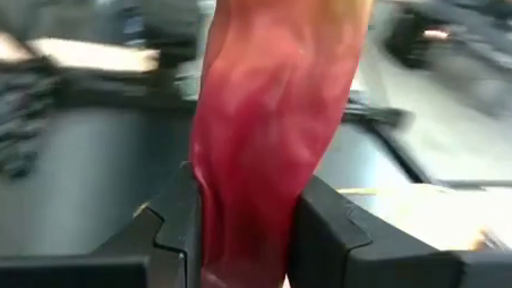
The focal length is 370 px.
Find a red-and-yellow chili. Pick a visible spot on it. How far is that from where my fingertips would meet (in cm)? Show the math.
Where the fingertips would meet: at (247, 181), depth ~ 10.9 cm
Red-and-yellow chili: at (276, 86), depth ~ 8.0 cm
Forward = object depth - fingertip depth = 8.0 - 10.9 = -2.9 cm
Right of the fingertips ~ 0.4 cm
Down from the fingertips ~ -2.5 cm
Total distance = sqrt(forward**2 + right**2 + down**2) = sqrt((-2.9)**2 + 0.4**2 + (-2.5)**2) = 3.8 cm
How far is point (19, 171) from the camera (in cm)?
39.5
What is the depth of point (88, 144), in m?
0.453
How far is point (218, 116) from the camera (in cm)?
8.5
